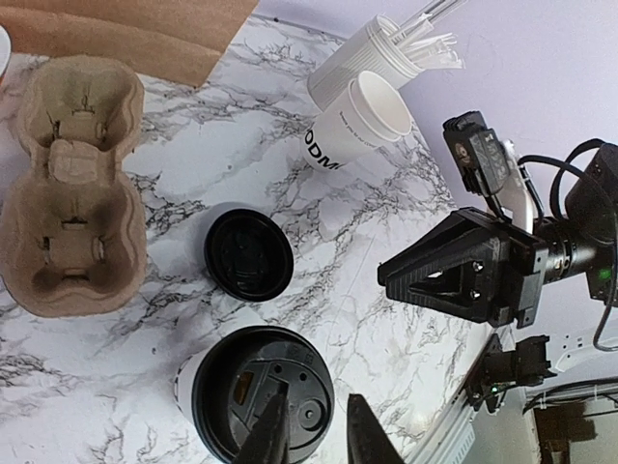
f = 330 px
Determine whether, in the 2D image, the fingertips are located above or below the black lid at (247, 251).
below
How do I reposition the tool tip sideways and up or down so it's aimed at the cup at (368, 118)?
right: 54 mm / up: 66 mm
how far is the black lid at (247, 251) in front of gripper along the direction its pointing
217 mm
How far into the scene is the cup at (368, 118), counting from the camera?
322 mm
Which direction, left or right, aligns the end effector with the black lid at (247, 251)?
left
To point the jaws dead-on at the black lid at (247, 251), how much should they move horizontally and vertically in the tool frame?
left: 67 mm / down: 55 mm
